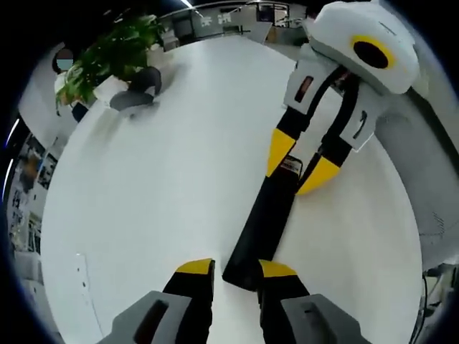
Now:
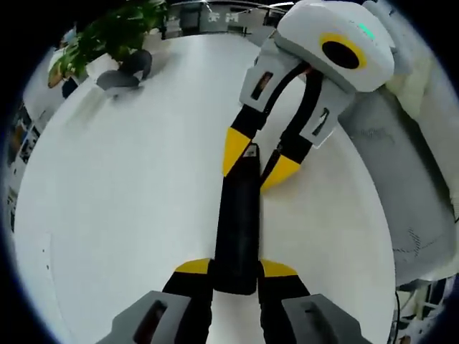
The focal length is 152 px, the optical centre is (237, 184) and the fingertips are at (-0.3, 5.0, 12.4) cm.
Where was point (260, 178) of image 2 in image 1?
[299, 181]
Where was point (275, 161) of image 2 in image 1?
[314, 165]
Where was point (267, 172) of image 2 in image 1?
[306, 175]
